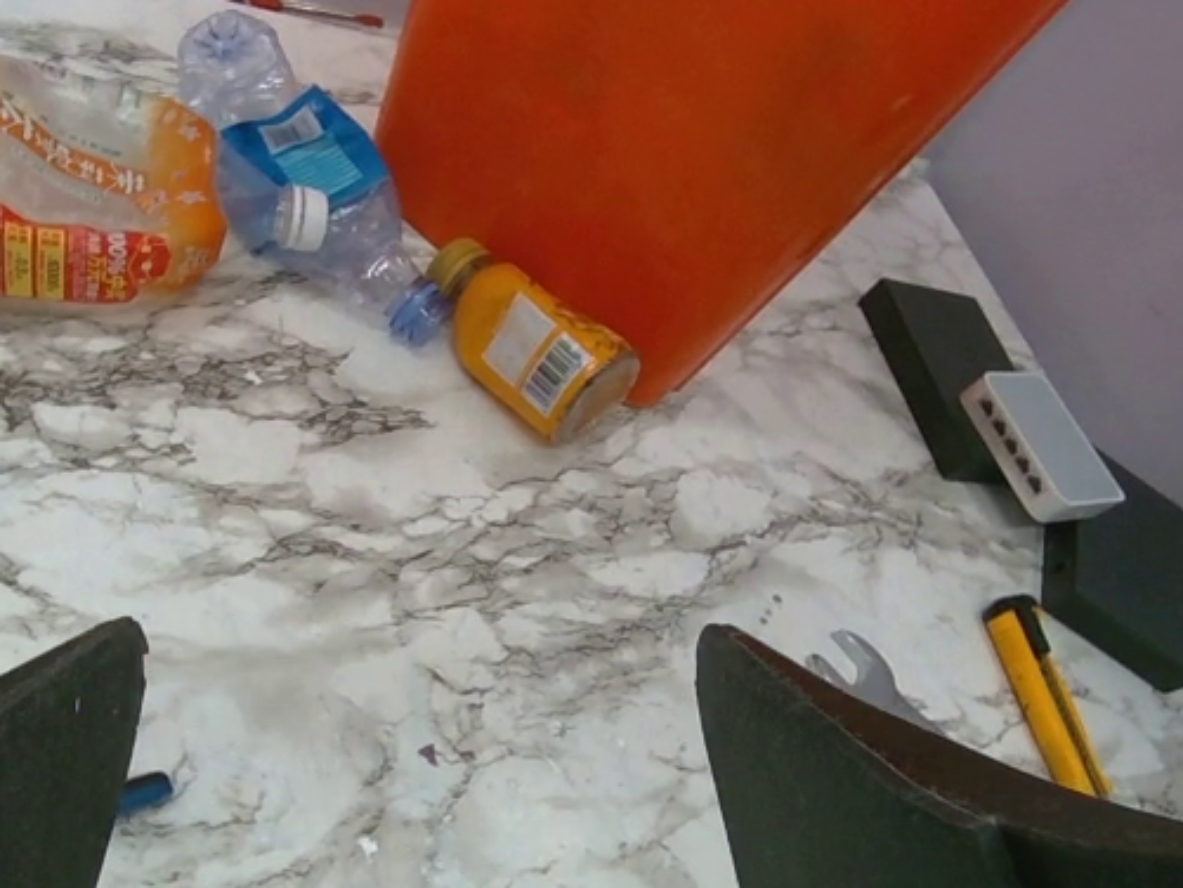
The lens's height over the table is 0.35 meters.
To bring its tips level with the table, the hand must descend 0.22 meters.
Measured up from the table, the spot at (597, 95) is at 0.14 meters.
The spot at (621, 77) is 0.15 meters above the table.
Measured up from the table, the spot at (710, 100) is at 0.17 meters.
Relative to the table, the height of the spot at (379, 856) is 0.00 meters.
